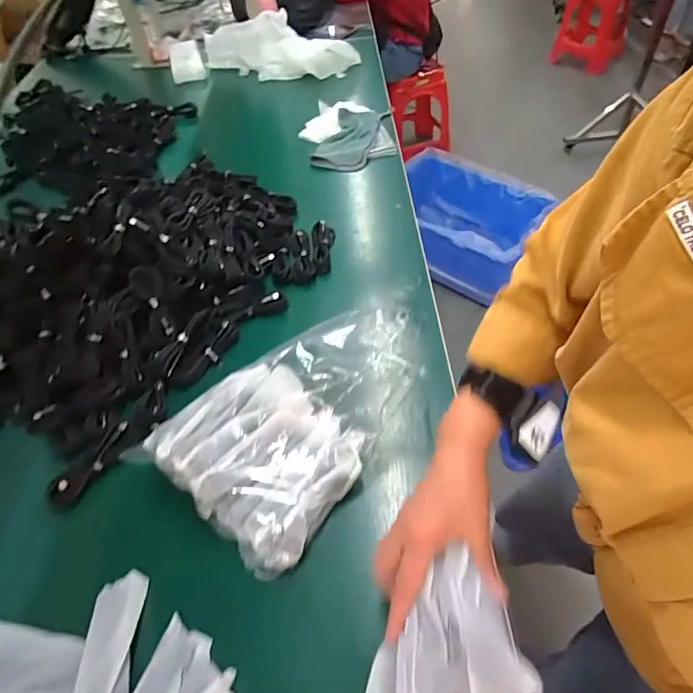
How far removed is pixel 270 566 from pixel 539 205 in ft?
5.014

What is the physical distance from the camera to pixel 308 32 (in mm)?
1498

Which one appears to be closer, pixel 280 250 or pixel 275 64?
pixel 280 250

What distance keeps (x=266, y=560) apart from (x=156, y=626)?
11.4cm

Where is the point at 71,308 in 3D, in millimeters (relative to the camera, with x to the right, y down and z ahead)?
(-357, -53, 632)

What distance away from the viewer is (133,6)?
47.83 inches

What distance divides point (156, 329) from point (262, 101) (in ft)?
2.823

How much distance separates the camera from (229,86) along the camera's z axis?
1226 mm

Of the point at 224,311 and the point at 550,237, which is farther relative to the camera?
the point at 224,311

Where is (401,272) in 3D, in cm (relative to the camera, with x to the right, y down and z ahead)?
(10.8, -14.6, 87.1)

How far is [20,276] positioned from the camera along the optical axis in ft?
2.019

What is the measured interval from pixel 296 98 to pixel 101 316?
0.871 m

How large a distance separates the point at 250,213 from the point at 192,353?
11.50 inches

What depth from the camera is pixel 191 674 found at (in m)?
0.435

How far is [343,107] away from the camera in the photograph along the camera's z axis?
1037 mm

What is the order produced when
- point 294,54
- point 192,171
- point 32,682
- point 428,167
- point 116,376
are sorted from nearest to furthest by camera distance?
point 32,682 → point 116,376 → point 192,171 → point 294,54 → point 428,167

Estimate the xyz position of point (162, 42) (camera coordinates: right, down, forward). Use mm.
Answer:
(-521, -877, 1311)

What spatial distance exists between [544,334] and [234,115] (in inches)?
45.08

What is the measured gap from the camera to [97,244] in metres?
0.651

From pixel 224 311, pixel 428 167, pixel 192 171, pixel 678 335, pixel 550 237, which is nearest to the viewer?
pixel 678 335

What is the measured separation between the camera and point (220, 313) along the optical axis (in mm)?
700

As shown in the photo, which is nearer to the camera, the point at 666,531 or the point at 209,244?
the point at 666,531

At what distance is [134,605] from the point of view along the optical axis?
46.5 cm
